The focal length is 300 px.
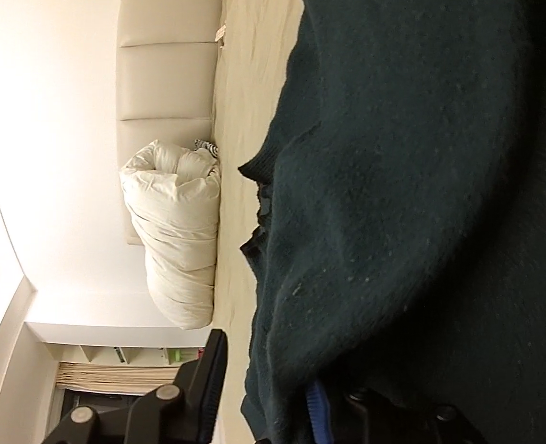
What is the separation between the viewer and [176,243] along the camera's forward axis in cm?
115.0

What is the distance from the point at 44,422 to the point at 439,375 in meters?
3.074

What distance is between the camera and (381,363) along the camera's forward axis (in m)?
0.097

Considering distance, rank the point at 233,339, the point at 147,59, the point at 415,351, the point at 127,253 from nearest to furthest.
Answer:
1. the point at 415,351
2. the point at 233,339
3. the point at 147,59
4. the point at 127,253

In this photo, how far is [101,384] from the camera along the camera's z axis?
2215mm

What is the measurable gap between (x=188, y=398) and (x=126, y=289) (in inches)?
102.93

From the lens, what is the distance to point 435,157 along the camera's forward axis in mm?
80

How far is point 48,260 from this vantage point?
2007mm

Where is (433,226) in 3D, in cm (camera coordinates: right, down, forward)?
(4.5, 0.0, 7.5)

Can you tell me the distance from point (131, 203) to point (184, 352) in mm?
1917

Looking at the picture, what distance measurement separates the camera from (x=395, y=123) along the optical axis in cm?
9.6

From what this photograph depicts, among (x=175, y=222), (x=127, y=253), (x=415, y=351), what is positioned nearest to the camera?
(x=415, y=351)

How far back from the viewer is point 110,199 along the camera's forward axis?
1.873 m

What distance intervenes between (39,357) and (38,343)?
5.25 inches

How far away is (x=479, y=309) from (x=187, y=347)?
8.650ft

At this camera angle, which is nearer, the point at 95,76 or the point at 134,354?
the point at 95,76

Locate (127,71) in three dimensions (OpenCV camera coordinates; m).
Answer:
(-0.795, -0.882, 1.371)

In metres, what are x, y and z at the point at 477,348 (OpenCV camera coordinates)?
(0.062, 0.035, 0.066)

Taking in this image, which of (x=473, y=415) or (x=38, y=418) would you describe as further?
(x=38, y=418)

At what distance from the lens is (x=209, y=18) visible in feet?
4.262

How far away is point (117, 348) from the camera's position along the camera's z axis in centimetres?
230.8

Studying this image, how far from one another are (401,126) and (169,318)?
156.4cm

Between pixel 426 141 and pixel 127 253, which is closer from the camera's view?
pixel 426 141
